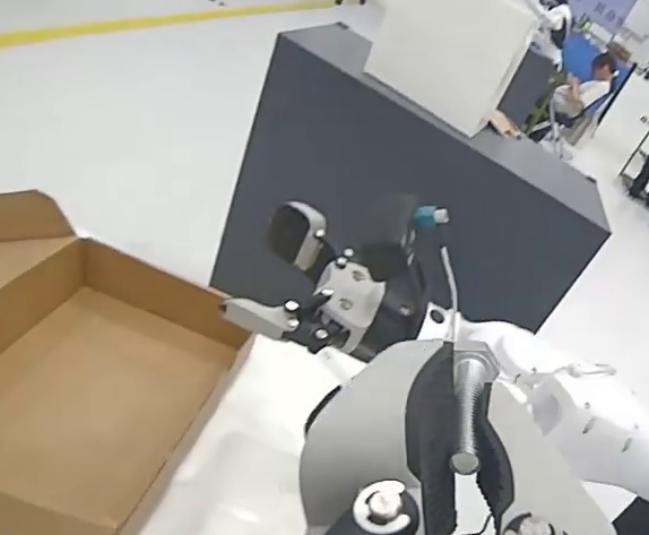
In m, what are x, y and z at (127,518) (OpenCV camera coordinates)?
(-0.156, 0.193, 0.430)

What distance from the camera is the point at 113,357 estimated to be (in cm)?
64.7

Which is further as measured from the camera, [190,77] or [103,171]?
[190,77]

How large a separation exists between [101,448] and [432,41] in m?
0.93

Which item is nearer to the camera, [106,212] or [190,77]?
[106,212]

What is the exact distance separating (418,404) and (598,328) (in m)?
3.17

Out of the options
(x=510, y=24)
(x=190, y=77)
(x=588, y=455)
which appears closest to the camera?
(x=588, y=455)

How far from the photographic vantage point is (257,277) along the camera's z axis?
1.40 meters

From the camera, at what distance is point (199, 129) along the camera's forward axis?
2.99 metres

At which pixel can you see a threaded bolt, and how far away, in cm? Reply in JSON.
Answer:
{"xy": [464, 407], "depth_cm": 12.6}

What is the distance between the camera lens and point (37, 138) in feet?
7.84

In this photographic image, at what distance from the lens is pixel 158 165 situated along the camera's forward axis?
2573 mm

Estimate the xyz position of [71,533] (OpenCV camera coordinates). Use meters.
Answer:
(-0.197, 0.203, 0.432)

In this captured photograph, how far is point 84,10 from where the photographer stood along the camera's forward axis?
361.9 cm

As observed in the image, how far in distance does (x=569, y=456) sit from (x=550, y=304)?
2.547 feet

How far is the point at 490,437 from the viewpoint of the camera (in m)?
0.11

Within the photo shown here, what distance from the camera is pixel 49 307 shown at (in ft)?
2.19

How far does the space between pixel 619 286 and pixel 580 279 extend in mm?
414
